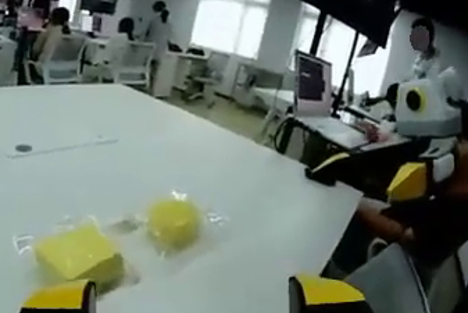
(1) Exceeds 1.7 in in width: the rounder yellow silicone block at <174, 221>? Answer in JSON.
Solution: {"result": true}
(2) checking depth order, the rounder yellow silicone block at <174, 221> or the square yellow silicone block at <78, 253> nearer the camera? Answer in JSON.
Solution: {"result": "square yellow silicone block"}
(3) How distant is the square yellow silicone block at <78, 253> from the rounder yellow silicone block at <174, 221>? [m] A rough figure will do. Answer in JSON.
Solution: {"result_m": 0.15}
